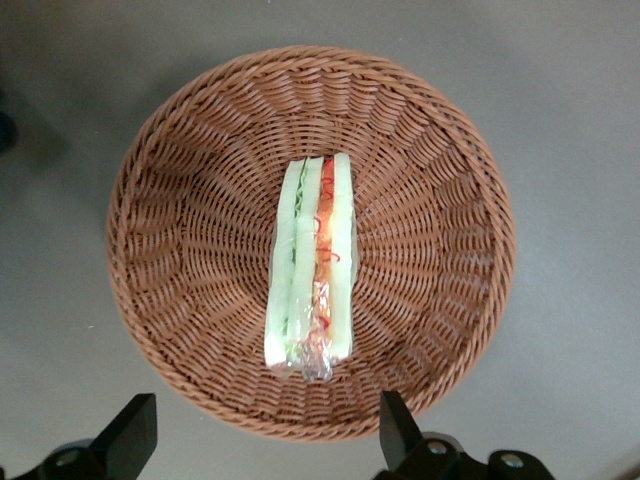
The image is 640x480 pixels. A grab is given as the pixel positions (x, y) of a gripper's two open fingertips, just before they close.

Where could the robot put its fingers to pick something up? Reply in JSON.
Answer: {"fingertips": [[256, 275], [364, 283]]}

